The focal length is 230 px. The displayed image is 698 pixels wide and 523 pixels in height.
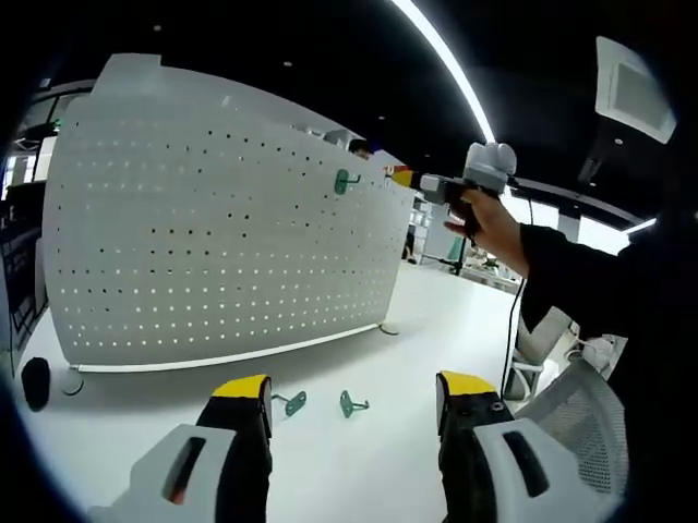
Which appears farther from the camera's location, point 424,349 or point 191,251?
point 424,349

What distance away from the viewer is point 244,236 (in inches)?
11.49

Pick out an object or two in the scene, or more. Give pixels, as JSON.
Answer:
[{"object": "table", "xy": [360, 469]}]

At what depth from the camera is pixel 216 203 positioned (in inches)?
9.84

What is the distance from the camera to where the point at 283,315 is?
0.373 meters

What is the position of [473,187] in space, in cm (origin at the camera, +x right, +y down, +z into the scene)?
(16.6, -10.9, 26.8)

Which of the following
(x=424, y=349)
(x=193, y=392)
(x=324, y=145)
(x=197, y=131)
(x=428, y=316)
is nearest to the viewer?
(x=197, y=131)

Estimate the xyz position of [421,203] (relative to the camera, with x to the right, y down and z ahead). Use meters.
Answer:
(1.419, -1.318, 4.405)

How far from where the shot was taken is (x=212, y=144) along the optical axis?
21.9 centimetres

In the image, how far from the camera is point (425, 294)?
1.034 m

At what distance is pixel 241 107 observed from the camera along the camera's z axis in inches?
80.70

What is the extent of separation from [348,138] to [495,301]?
105.98 inches

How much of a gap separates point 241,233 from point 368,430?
0.312 m

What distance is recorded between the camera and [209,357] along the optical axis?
29.0cm

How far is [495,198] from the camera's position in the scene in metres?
0.261

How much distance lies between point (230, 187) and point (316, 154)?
0.146m

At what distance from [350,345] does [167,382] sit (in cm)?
35.8

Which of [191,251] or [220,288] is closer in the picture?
[191,251]
